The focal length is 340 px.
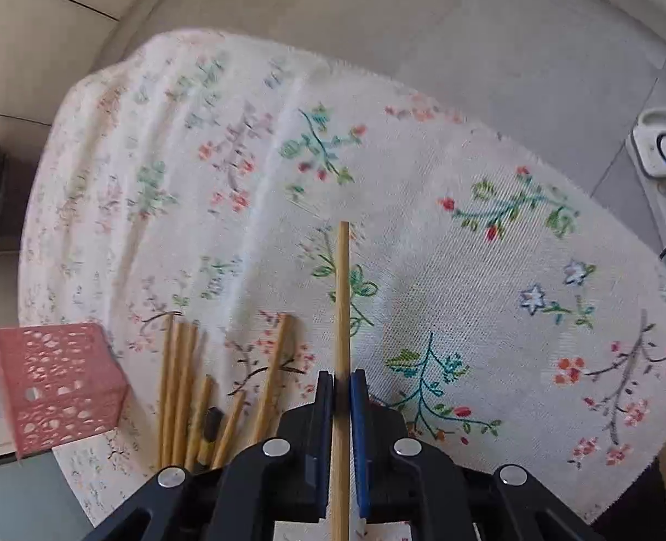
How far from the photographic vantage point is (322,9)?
43.5 cm

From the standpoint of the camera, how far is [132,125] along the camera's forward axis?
0.685 feet

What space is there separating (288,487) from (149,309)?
0.532ft

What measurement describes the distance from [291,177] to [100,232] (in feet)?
0.615

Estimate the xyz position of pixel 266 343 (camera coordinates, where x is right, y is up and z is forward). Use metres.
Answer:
(-0.029, -0.031, 0.144)

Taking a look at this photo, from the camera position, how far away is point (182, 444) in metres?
0.164

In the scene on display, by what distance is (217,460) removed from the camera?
150 millimetres

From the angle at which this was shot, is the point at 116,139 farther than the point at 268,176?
Yes

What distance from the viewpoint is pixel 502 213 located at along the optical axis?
0.102 metres

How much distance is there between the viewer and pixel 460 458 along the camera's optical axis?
0.104 m

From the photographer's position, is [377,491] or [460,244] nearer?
[377,491]

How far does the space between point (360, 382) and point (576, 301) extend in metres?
0.077

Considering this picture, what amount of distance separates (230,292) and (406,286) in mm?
82

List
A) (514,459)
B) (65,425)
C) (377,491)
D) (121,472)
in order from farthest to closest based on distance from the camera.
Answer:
(121,472), (65,425), (514,459), (377,491)

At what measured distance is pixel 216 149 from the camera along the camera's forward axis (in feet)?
0.529

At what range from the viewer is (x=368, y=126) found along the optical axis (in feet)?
0.405

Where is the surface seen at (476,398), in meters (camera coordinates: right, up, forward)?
(0.050, -0.043, 0.103)

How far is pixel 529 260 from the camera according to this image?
0.319 feet

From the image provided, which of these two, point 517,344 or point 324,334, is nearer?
point 517,344

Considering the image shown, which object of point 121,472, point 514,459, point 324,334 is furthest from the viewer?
point 121,472

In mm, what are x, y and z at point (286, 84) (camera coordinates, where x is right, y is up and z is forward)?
(-23, 90, 143)

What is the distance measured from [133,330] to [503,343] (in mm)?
212

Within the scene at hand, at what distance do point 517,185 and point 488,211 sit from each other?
1.4 centimetres
